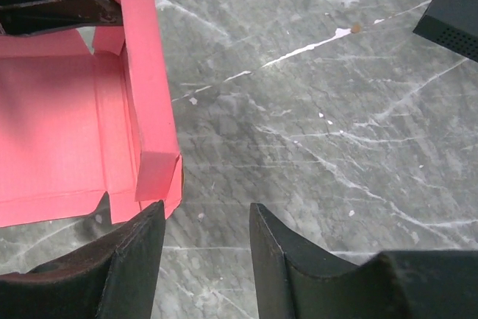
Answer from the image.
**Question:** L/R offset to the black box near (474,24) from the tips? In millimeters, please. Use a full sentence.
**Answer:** The left-right offset of the black box near (474,24) with respect to the end effector is 231 mm right.

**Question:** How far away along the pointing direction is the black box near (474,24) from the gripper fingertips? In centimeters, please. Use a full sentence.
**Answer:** In the pointing direction, the distance still to close between the jaws and the black box near (474,24) is 19.8 cm.

